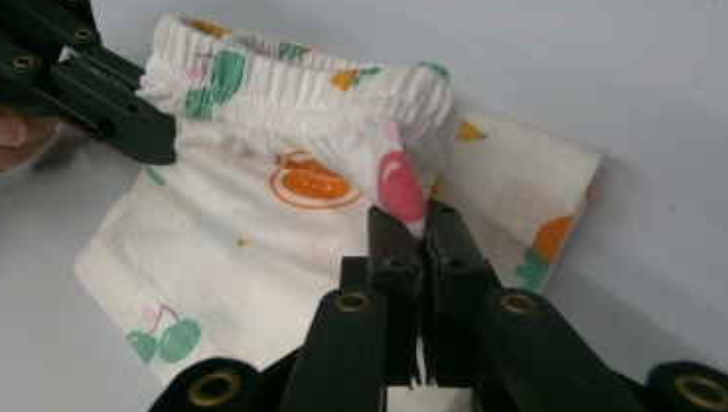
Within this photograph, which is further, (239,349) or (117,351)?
(117,351)

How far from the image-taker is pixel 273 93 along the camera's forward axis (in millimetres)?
125

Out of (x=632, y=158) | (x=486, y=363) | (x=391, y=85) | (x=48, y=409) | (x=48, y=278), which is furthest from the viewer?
(x=48, y=278)

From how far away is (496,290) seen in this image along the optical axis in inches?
2.80

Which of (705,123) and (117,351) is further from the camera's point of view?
(117,351)

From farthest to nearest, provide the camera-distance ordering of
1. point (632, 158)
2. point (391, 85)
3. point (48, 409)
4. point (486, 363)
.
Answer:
point (48, 409), point (632, 158), point (391, 85), point (486, 363)

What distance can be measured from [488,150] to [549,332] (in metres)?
0.083

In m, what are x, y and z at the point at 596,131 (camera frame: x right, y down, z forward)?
(0.071, -0.023, 0.130)

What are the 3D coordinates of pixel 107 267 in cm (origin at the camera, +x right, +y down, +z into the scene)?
(-10.4, 2.5, 17.5)

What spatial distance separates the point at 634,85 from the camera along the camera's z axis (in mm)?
133

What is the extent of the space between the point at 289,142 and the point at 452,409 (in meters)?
0.080

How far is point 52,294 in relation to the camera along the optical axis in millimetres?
189

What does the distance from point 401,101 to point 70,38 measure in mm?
127

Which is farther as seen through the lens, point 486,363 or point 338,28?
point 338,28

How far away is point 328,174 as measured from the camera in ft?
0.408

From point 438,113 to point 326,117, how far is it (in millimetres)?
30

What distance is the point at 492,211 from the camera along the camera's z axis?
119 mm

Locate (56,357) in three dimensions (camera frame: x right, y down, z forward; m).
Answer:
(-0.123, 0.061, 0.171)

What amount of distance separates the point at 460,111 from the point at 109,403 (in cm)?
16.1

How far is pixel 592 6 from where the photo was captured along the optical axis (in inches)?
6.01

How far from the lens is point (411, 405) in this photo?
0.310 ft

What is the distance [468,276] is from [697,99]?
0.105 metres

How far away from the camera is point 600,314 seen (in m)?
0.108
